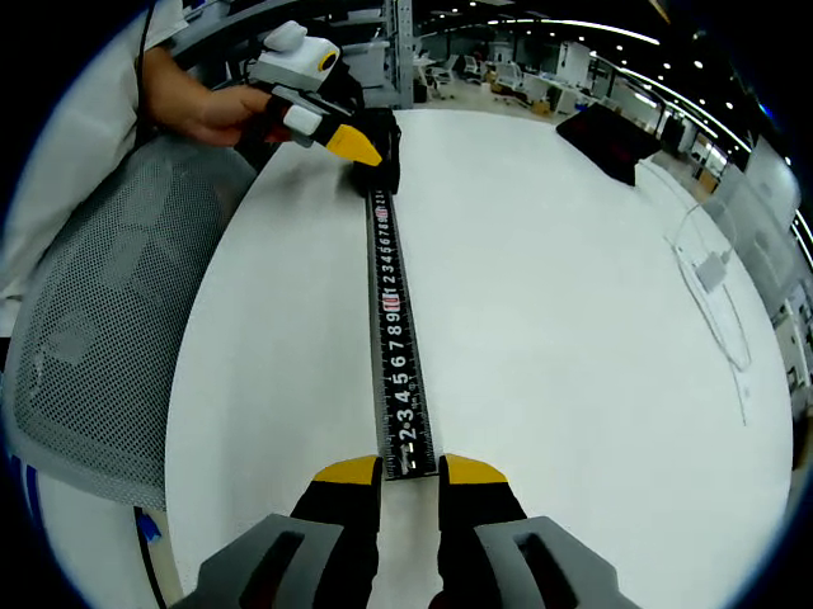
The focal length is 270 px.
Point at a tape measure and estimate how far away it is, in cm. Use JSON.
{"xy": [404, 434], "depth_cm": 12.3}
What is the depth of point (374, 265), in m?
0.188
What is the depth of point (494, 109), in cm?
244.0
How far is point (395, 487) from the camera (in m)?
0.120
